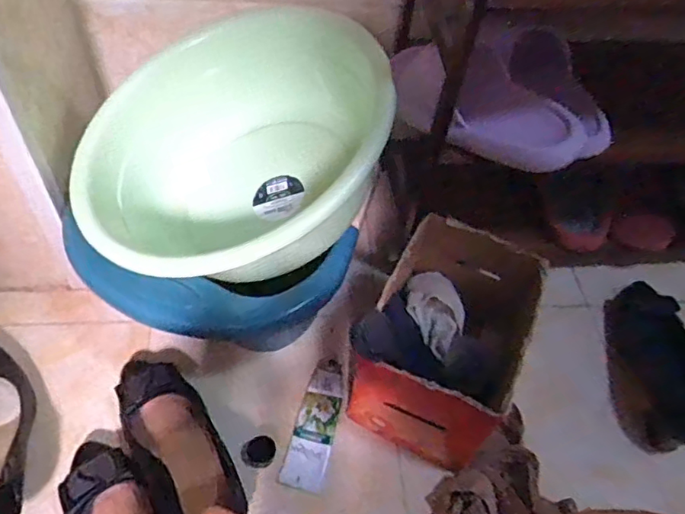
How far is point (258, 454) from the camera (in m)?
0.604
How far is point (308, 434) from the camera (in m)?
0.636
